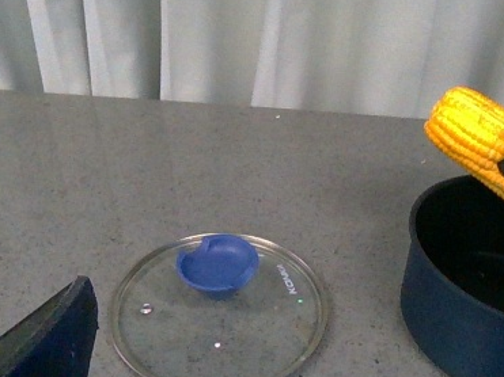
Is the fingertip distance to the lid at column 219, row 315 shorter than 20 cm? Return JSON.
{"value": false}
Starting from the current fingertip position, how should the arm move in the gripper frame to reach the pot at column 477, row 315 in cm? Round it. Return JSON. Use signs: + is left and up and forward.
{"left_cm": -12, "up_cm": -16, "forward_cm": 17}
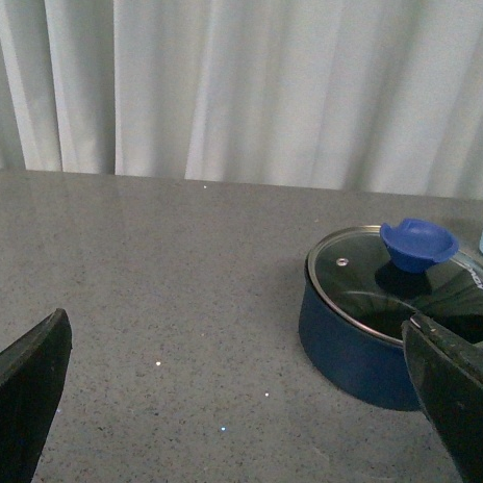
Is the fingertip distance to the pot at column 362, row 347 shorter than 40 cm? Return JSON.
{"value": true}
